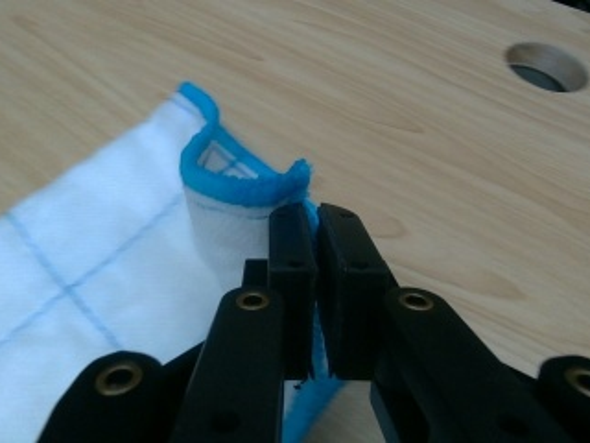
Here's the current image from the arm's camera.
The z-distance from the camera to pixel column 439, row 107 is 223 mm.
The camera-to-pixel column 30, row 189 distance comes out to 166 mm.
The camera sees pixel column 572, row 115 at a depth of 230 mm.
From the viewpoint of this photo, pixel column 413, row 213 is 181 mm away.
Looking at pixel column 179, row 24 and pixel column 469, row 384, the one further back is pixel column 179, row 24.
